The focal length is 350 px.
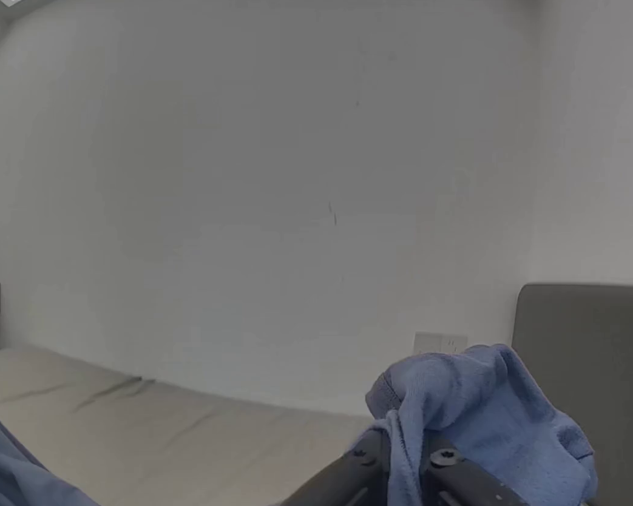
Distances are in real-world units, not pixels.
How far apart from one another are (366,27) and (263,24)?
1.294ft

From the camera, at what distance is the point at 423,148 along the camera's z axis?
3.503 ft

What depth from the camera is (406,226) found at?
1057 mm

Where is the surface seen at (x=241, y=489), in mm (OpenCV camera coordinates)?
(-185, 468, 598)

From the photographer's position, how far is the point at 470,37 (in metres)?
1.082

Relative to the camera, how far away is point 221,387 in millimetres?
1094

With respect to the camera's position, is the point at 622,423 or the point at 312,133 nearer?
the point at 622,423

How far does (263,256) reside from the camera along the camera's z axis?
43.44 inches

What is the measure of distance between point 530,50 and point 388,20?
578 mm

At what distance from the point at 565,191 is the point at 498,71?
560 mm

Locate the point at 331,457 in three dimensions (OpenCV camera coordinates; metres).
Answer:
(0.012, 0.503, 0.760)

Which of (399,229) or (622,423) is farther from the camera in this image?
(399,229)

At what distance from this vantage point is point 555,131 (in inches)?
35.81

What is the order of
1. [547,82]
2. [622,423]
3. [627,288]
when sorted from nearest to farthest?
[622,423] → [627,288] → [547,82]

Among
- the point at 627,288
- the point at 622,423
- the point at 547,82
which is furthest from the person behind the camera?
the point at 547,82

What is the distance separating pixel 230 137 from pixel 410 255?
72.5cm

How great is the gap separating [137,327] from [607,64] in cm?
169.8

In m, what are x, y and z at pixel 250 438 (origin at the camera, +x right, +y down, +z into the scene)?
(-0.200, 0.478, 0.828)

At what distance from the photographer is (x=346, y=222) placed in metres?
1.080

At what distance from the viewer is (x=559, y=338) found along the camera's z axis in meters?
0.676

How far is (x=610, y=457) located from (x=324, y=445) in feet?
2.258

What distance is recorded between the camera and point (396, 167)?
3.523ft

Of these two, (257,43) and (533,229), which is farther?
(257,43)
